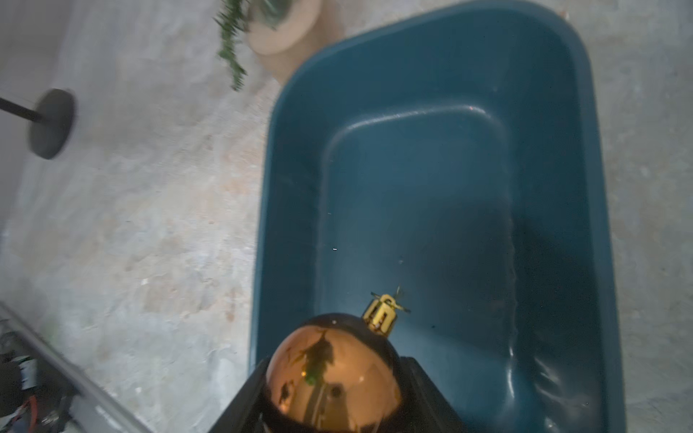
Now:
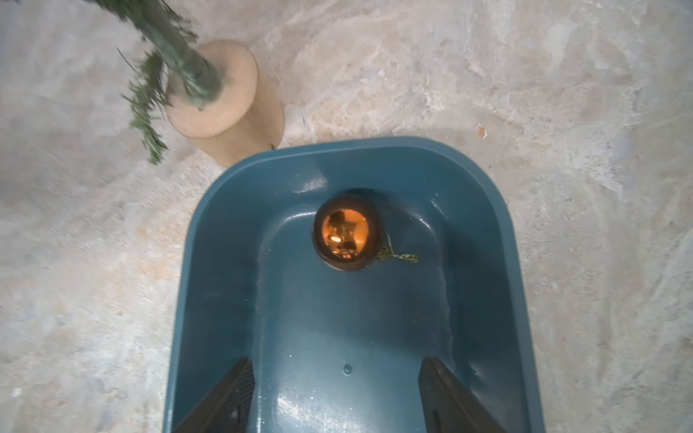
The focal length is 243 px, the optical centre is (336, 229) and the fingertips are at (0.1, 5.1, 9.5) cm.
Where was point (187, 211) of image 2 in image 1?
[260, 137]
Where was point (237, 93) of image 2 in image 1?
[305, 8]
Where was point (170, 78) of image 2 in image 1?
[250, 6]
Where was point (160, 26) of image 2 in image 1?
out of view
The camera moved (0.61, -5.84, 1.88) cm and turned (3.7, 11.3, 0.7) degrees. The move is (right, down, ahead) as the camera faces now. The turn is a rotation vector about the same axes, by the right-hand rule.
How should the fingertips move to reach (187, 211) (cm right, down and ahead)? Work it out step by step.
In image 1: (260, 137)
Lens distortion: small, but non-square pixels can throw off triangulation
Estimated depth ≈ 22.3 cm
Right of the camera ≈ -13.7 cm
Down from the camera ≈ -1.5 cm
Offset = (right, down, depth) - fingertips = (-13.7, -1.5, 22.3) - (0.1, 5.1, 9.5) = (-13.8, -6.6, 12.8) cm
Is that point where the fingertips would close? no
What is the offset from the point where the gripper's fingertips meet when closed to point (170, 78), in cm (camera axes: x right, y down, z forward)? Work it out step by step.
In image 1: (250, 6)
Lens distortion: small, but non-square pixels can throw off triangulation
Estimated depth ≈ 18.0 cm
Right of the camera ≈ -12.2 cm
Down from the camera ≈ -10.5 cm
Offset = (right, down, depth) - fingertips = (-12.2, -10.5, 18.0) - (0.1, 5.1, 9.5) = (-12.3, -15.6, 8.5) cm
Is that point where the fingertips would close? no
